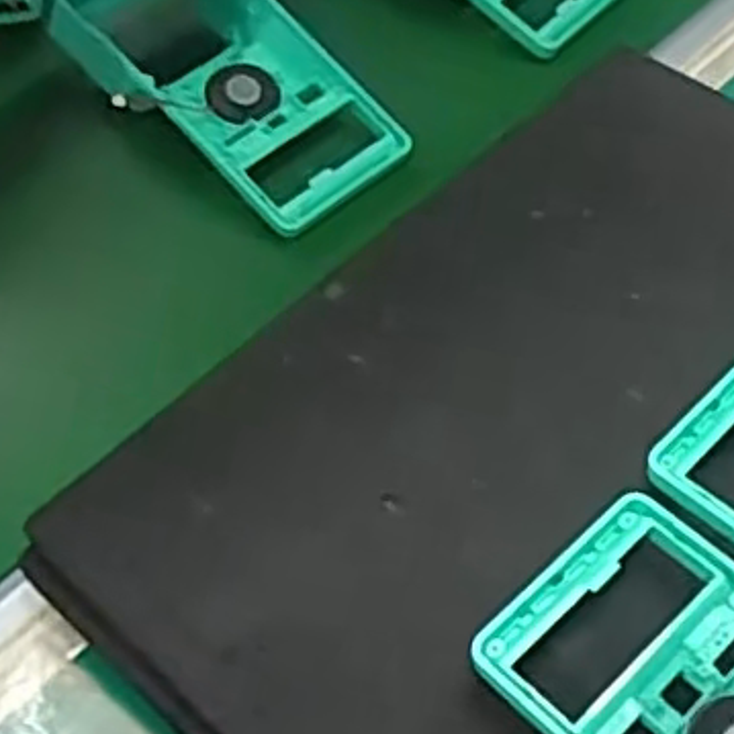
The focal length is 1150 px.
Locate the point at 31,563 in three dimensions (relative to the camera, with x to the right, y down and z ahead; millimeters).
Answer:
(-116, 68, 405)

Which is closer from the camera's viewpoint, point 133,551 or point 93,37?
point 133,551

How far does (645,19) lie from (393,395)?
377 mm

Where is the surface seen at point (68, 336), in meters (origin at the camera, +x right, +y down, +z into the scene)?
(-0.146, -0.015, 0.577)

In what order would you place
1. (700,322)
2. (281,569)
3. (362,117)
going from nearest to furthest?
1. (281,569)
2. (700,322)
3. (362,117)

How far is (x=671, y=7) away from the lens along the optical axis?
2.245 feet

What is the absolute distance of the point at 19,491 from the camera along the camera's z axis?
58.4cm

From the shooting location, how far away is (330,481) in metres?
0.403

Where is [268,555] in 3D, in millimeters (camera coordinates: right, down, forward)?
(-33, 64, 387)

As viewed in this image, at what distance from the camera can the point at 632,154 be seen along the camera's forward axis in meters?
0.491

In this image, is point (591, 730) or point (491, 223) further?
point (491, 223)

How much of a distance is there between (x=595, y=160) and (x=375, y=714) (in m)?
0.258

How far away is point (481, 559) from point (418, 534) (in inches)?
0.92

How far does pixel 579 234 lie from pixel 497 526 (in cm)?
14.1

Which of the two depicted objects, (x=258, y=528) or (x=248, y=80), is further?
(x=248, y=80)

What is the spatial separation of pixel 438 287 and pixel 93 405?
0.710 feet

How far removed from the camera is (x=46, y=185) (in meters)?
0.570

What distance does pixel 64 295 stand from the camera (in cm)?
57.2

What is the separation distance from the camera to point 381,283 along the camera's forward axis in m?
0.456

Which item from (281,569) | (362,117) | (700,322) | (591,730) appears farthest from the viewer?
(362,117)

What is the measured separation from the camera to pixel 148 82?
54.0 centimetres

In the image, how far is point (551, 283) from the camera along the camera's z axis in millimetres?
453

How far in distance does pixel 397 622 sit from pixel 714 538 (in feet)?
0.346
